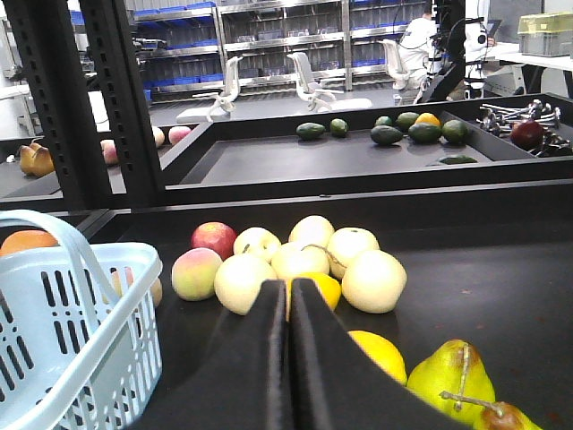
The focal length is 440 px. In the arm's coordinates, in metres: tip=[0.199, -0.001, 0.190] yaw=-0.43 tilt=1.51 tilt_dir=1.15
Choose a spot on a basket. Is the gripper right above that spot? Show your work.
Basket: at (81, 357)
Going straight down, the gripper lands: below the picture
Gap right in the picture ~ -0.153 m
Gap up in the picture ~ 0.149 m
Picture right, in the arm's axes = (cos(yaw), sin(yaw)) = (cos(-0.43), sin(-0.43)) = (0.909, -0.417)
Picture up, in the arm's axes = (-sin(yaw), cos(yaw)) = (0.417, 0.909)
Move = gap right * picture right + gap up * picture up = -0.153 * (0.909, -0.417) + 0.149 * (0.417, 0.909) = (-0.077, 0.199) m
Goal = tip + move = (0.199, -0.001) + (-0.077, 0.199) = (0.122, 0.198) m
Distance to move = sqrt((-0.077)**2 + 0.199**2) = 0.213 m
Lined up (within 0.02 m)? 0.213 >= 0.02, so no
